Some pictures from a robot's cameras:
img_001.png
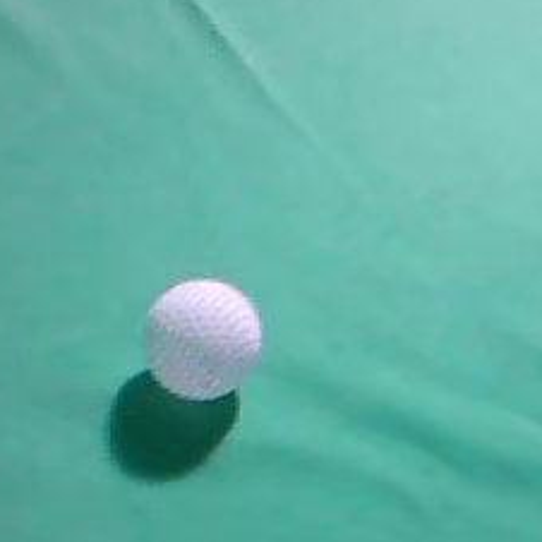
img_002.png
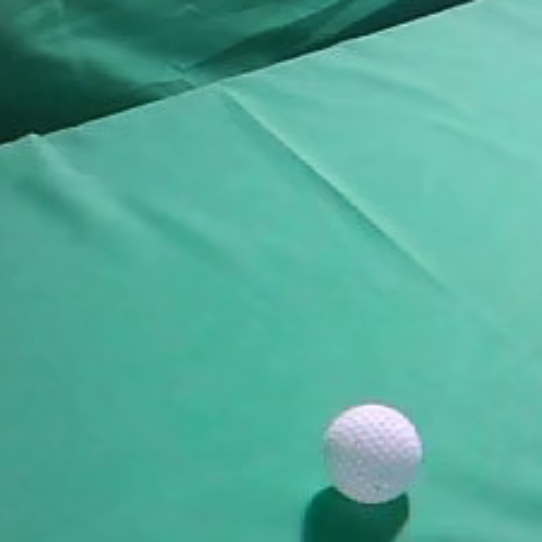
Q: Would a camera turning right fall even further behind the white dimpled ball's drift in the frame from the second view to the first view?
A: yes
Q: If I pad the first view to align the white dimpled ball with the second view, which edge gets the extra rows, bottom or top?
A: top
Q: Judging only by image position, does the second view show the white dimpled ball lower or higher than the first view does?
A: lower
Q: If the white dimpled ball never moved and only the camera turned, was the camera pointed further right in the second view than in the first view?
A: no
